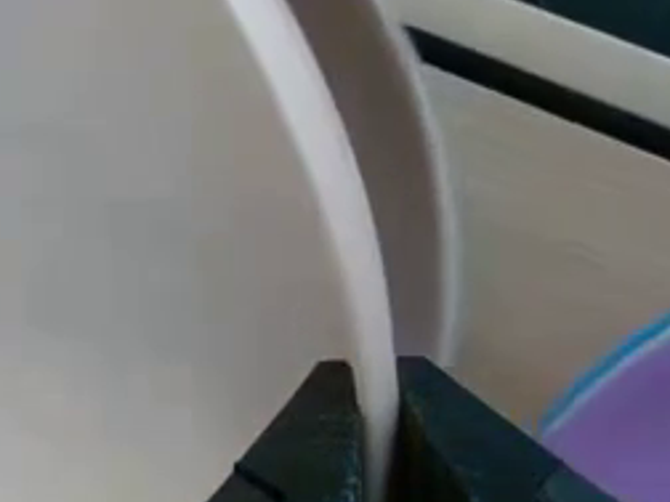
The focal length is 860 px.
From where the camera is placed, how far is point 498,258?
181mm

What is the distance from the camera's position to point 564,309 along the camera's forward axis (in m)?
0.178

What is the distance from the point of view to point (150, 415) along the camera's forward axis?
0.132 meters

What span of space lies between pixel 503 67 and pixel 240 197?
0.222 meters

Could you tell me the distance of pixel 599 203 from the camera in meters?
0.176

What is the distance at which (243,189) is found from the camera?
0.348 feet

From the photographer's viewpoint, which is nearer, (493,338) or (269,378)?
(269,378)

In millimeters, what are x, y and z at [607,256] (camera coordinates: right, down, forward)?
(54, 1, 176)

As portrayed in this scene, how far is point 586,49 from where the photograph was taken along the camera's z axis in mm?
314

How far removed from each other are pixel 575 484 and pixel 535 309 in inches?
4.27

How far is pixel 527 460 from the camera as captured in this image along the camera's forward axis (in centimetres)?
7.7

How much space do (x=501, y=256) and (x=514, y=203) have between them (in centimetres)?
1.1

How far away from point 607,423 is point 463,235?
60 mm

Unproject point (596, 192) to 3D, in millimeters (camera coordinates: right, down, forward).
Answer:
(53, -12, 177)

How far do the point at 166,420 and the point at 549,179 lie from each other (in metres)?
0.094

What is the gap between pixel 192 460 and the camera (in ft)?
0.424

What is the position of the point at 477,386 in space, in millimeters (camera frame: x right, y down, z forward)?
(30, 28, 182)

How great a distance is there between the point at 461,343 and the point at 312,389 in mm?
94

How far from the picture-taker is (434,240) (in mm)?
180
